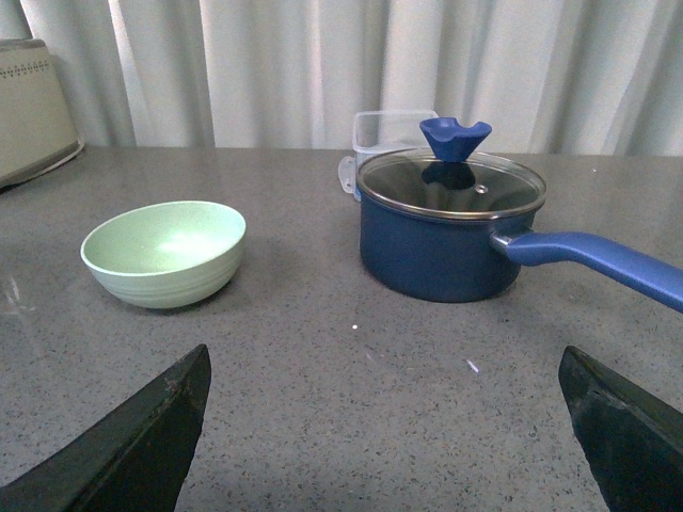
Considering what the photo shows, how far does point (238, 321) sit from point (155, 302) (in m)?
0.067

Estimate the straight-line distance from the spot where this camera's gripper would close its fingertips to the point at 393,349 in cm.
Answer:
23.5

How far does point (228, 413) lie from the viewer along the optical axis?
0.276m

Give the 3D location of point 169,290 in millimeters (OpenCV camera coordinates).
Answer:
(-135, 23, 330)

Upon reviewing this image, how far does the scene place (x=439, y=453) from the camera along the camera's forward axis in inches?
9.89

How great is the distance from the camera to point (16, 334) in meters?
0.343

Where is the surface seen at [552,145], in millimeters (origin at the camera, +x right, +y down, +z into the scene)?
(390, -215, 784)

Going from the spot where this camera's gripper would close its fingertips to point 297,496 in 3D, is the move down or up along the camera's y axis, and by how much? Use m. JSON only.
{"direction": "down", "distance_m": 0.106}

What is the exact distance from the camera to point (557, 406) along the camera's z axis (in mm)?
281

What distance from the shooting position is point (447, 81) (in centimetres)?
72.5

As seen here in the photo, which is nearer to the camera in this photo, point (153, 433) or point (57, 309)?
point (153, 433)

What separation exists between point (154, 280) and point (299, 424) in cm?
15.3

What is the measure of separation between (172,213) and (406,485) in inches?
13.01

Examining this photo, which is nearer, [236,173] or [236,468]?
[236,468]

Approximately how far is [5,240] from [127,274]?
285 mm

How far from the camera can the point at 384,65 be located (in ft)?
2.337

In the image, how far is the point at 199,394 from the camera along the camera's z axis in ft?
0.303

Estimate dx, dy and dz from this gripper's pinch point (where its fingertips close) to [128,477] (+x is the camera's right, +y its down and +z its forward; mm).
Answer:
(-42, 12, -32)

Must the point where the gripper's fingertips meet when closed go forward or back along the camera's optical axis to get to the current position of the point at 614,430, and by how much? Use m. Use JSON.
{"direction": "back", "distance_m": 0.018}

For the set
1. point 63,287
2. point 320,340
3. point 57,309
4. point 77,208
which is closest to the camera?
point 320,340

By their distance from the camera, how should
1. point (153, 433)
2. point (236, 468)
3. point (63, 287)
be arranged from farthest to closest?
point (63, 287)
point (236, 468)
point (153, 433)

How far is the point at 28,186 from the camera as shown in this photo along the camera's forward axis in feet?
2.068

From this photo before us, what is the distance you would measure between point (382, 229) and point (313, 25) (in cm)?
48.1

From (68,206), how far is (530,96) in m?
0.734

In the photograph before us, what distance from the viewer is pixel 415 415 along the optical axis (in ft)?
0.903

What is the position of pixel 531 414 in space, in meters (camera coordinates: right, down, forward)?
(0.124, 0.100, 0.276)

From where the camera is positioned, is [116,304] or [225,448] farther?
[116,304]
